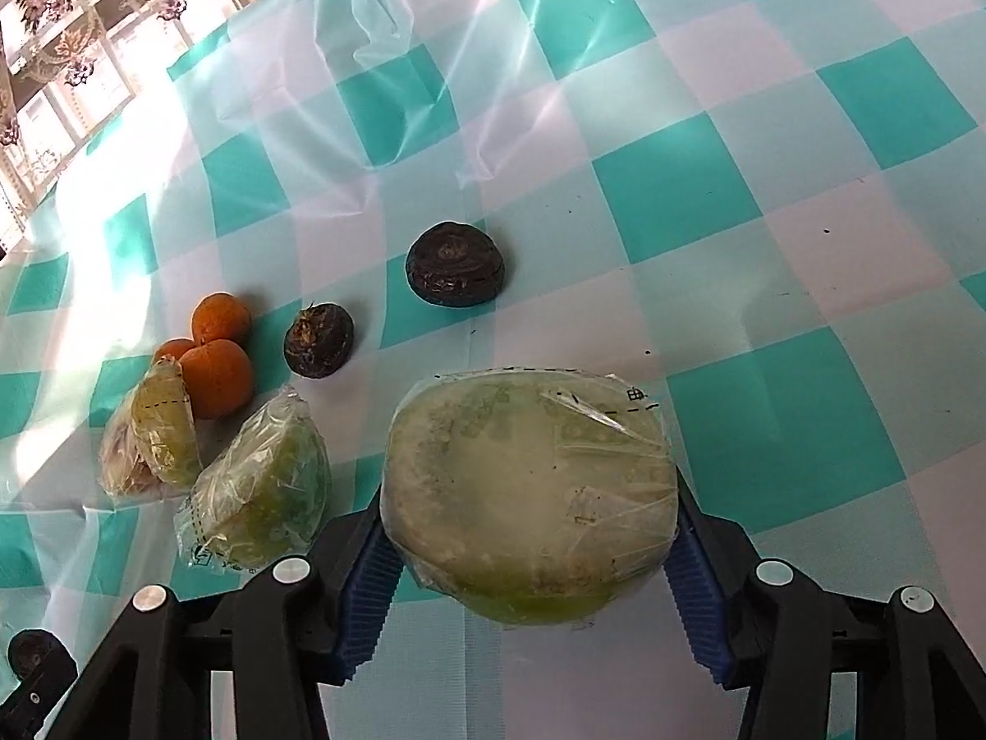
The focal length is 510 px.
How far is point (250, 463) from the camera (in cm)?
13.5
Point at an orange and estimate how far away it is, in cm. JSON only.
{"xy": [217, 369], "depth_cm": 20.7}
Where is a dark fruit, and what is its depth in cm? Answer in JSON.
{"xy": [454, 261], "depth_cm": 19.7}
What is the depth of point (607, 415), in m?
0.106
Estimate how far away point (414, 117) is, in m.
0.243
